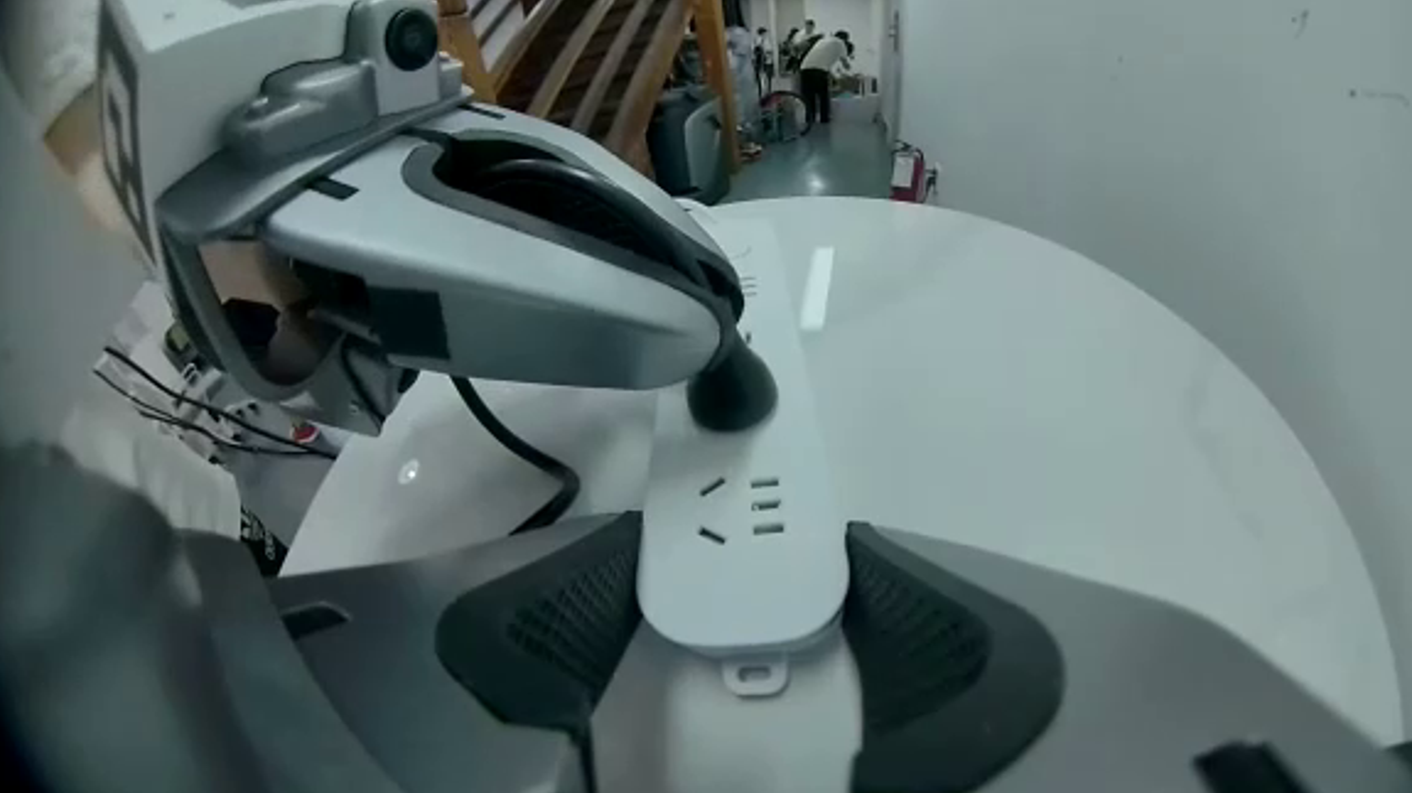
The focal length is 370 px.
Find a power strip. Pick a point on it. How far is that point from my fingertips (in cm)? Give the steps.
Where the fingertips would meet: at (729, 518), depth: about 10.7 cm
Power strip: at (742, 573), depth: about 8.0 cm
Forward = object depth - fingertip depth = 8.0 - 10.7 = -2.7 cm
Right of the fingertips: about 0.5 cm
Down from the fingertips: about 0.1 cm
Distance = sqrt(forward^2 + right^2 + down^2) = sqrt((-2.7)^2 + 0.5^2 + 0.1^2) = 2.7 cm
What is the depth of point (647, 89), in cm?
158.6
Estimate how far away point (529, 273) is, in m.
0.062
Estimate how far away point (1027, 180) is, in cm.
55.6
